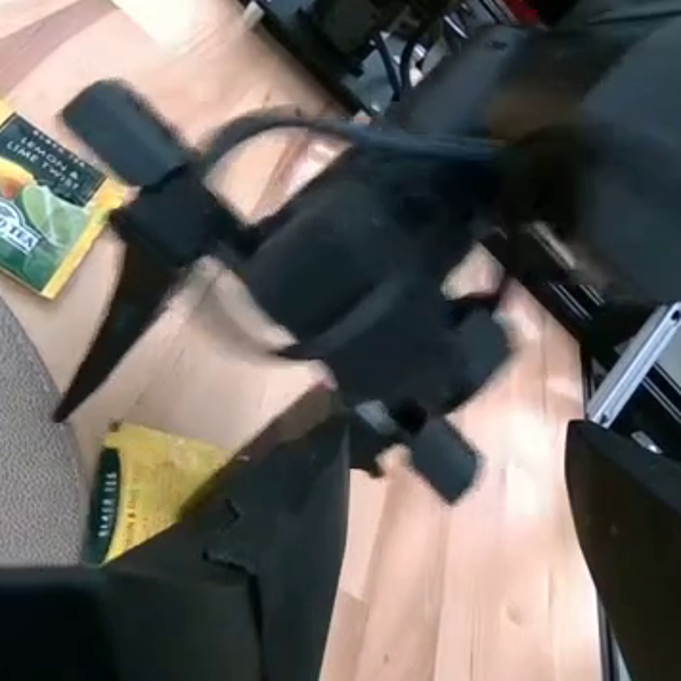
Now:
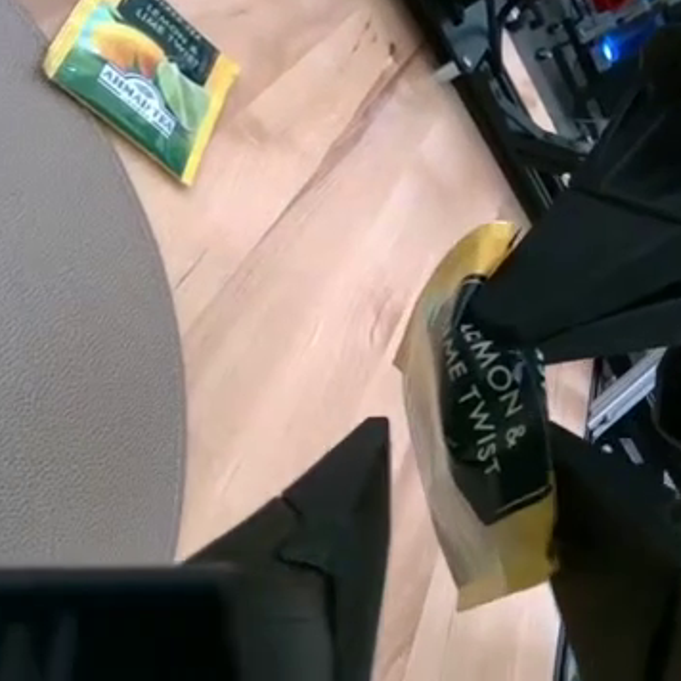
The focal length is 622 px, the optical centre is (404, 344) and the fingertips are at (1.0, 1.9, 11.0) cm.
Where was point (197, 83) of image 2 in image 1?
[75, 204]
